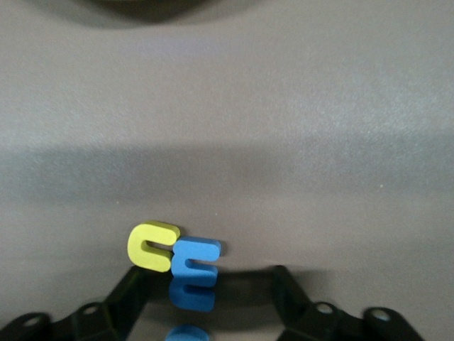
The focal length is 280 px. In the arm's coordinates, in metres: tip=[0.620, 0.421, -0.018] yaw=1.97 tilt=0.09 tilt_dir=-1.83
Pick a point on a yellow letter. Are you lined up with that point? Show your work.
Yellow letter: pixel (151, 246)
Going straight down, the gripper lands at: (210, 271)
Offset right in the image ≈ -0.030 m
Offset up in the image ≈ 0.020 m
Image right, in the arm's axes = (cos(yaw), sin(yaw)) = (cos(1.97), sin(1.97)) = (-0.389, 0.921)
Image up, in the arm's axes = (-sin(yaw), cos(yaw)) = (-0.921, -0.389)
Move = offset right · image right + offset up · image up = -0.030 · (-0.389, 0.921) + 0.020 · (-0.921, -0.389) = (-0.007, -0.035) m
Target = tip + move = (0.620, 0.421) + (-0.007, -0.035) = (0.613, 0.386) m
Length of the move = √((-0.007)² + (-0.035)²) = 0.036 m
Lined up (within 0.02 m)? 0.036 ≥ 0.02, so no
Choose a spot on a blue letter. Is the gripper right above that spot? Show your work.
Blue letter: pixel (194, 273)
Going straight down, the gripper lands at: (210, 271)
Offset right in the image ≈ -0.006 m
Offset up in the image ≈ 0.008 m
Image right, in the arm's axes = (cos(yaw), sin(yaw)) = (cos(1.97), sin(1.97)) = (-0.389, 0.921)
Image up, in the arm's axes = (-sin(yaw), cos(yaw)) = (-0.921, -0.389)
Move = offset right · image right + offset up · image up = -0.006 · (-0.389, 0.921) + 0.008 · (-0.921, -0.389) = (-0.005, -0.009) m
Target = tip + move = (0.620, 0.421) + (-0.005, -0.009) = (0.615, 0.412) m
Length of the move = √((-0.005)² + (-0.009)²) = 0.010 m
Lined up (within 0.02 m)? 0.010 < 0.02, so yes
